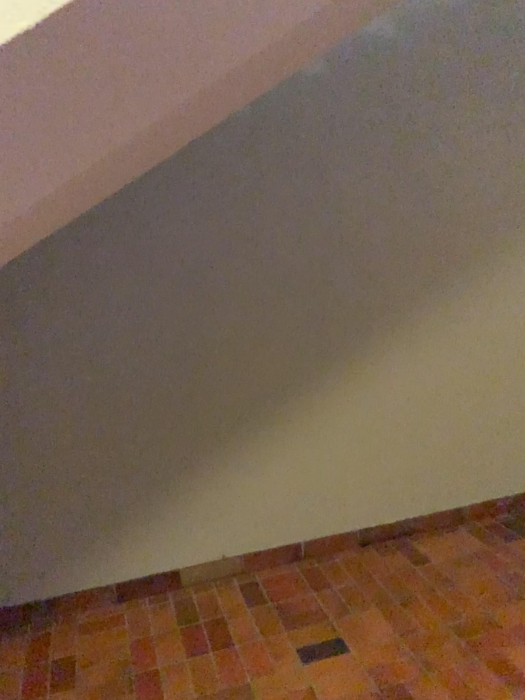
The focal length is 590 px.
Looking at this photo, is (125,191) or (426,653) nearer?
(426,653)

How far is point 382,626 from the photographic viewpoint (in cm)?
238

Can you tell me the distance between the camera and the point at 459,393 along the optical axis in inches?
119

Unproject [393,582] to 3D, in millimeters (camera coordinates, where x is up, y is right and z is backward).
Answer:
(-1089, 601, -2656)

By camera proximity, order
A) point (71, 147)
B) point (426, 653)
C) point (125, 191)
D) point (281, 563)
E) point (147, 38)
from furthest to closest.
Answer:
point (281, 563)
point (125, 191)
point (426, 653)
point (71, 147)
point (147, 38)

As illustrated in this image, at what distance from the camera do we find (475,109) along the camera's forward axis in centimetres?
281

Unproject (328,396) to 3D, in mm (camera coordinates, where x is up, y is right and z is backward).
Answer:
(-263, 324, -2838)

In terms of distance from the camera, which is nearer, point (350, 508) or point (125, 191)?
point (125, 191)

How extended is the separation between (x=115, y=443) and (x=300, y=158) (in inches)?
59.4

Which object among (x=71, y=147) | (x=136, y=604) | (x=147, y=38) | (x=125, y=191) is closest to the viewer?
(x=147, y=38)

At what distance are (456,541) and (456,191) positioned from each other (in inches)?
68.3

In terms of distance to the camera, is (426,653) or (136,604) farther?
(136,604)

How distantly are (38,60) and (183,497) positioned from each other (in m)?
2.21

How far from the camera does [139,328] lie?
8.31ft

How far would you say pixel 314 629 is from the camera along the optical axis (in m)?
2.39

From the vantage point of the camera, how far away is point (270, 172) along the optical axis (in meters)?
2.58

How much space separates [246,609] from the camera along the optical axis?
2535 millimetres

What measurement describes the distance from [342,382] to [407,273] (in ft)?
2.04

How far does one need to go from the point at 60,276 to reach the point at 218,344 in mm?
733

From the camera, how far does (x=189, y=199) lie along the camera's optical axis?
2.50 metres

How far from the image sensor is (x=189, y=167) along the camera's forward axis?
2482mm

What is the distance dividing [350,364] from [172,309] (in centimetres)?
90

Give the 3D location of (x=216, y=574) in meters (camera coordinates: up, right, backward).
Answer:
(-1.10, -0.21, -2.77)
